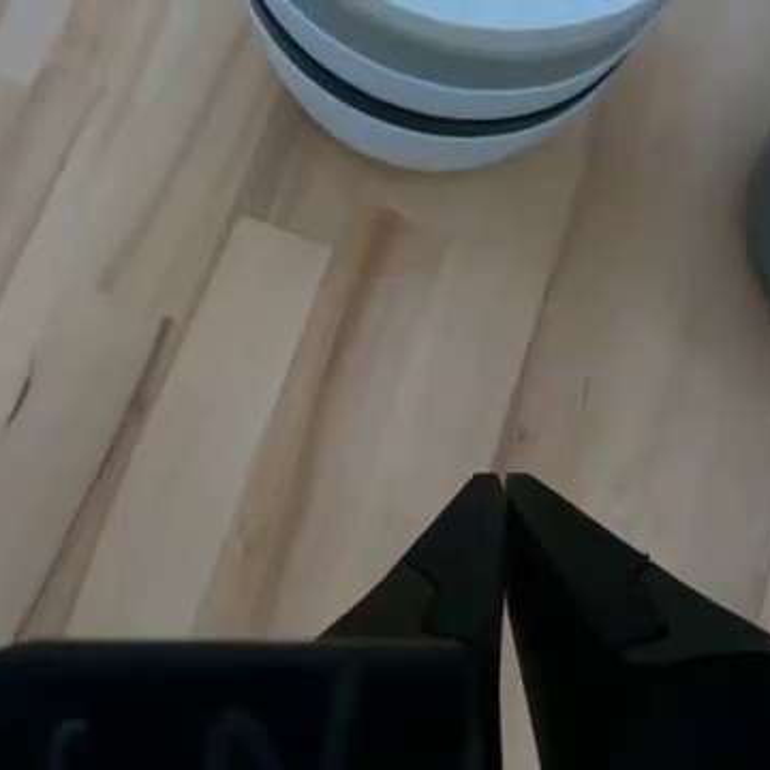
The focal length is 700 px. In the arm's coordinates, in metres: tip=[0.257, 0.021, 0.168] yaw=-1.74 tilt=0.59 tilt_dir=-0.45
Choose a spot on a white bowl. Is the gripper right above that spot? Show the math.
White bowl: pixel (460, 146)
Going straight down, the gripper lands at: (392, 530)
Gap right in the picture ≈ 0.018 m
Gap up in the picture ≈ 0.139 m
Picture right, in the arm's axes = (cos(yaw), sin(yaw)) = (cos(-1.74), sin(-1.74)) = (-0.168, -0.986)
Picture up, in the arm's axes = (-sin(yaw), cos(yaw)) = (0.986, -0.168)
Move = gap right × picture right + gap up × picture up = 0.018 × (-0.168, -0.986) + 0.139 × (0.986, -0.168) = (0.134, -0.041) m
Goal = tip + move = (0.257, 0.021) + (0.134, -0.041) = (0.391, -0.020) m
Distance to move = √(0.134² + (-0.041)²) = 0.140 m
Lined up (within 0.02 m)? 0.140 ≥ 0.02, so no
